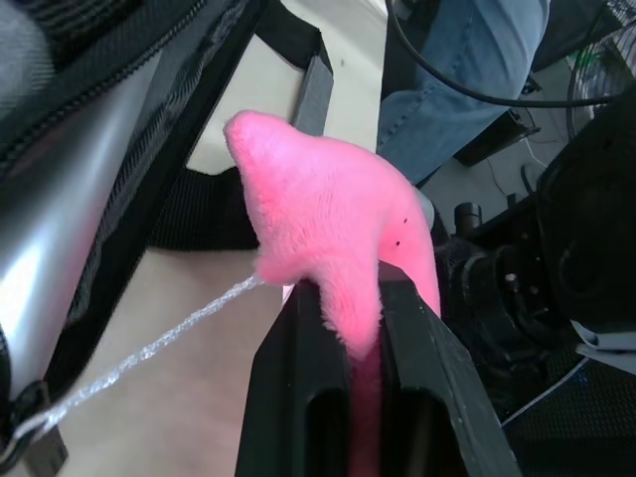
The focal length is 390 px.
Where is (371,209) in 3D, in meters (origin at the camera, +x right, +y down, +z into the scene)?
(0.012, -0.006, 0.088)

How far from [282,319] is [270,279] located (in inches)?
0.60

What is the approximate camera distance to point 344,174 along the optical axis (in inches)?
3.61

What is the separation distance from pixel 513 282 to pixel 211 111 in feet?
0.709

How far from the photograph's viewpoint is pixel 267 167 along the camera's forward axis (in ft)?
0.307

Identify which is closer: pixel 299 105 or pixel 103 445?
pixel 103 445

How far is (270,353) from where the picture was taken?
0.209ft

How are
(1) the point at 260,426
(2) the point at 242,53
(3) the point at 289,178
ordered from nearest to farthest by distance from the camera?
(1) the point at 260,426 < (3) the point at 289,178 < (2) the point at 242,53

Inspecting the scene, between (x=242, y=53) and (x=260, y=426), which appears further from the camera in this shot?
(x=242, y=53)

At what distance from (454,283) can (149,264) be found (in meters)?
0.241

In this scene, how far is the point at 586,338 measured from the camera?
21.5cm

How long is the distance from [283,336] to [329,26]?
0.259m

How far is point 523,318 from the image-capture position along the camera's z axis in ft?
0.833

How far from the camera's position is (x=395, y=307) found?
0.221ft

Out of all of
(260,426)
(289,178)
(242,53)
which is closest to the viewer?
(260,426)

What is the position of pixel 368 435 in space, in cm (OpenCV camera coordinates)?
(0.8, 3.2, 6.3)

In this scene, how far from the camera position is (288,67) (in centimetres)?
22.9

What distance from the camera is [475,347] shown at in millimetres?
287

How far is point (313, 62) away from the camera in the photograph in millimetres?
223

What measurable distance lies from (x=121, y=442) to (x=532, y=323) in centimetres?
24.1

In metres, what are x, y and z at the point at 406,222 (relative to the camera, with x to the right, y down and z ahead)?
(0.023, -0.004, 0.099)

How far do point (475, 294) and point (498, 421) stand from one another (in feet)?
0.800

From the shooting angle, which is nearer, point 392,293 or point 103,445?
point 392,293
